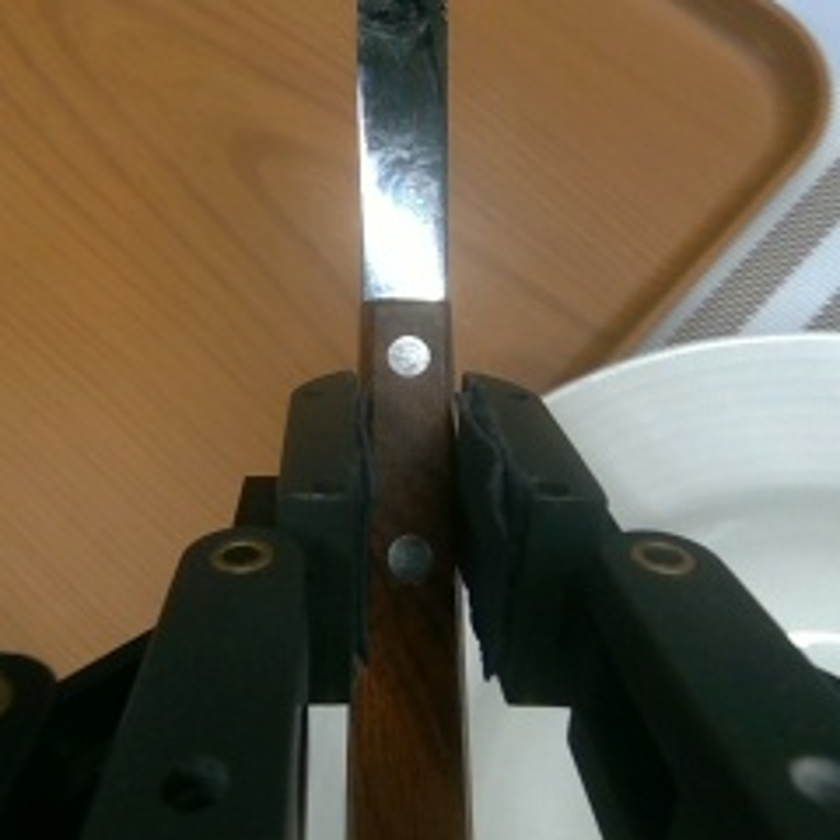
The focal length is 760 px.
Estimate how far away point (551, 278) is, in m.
0.193
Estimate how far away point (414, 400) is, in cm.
9.6
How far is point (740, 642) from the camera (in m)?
0.061
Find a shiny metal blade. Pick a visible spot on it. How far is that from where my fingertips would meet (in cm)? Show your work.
Where the fingertips would meet: pixel (409, 464), depth ≈ 11.2 cm
Shiny metal blade: pixel (404, 187), depth ≈ 10.0 cm
Ahead = object depth - fingertip depth = 10.0 - 11.2 = -1.2 cm
Right of the fingertips ≈ -0.2 cm
Down from the fingertips ≈ -3.7 cm
Straight-line distance = sqrt(ahead^2 + right^2 + down^2) = sqrt((-1.2)^2 + (-0.2)^2 + (-3.7)^2) = 3.9 cm
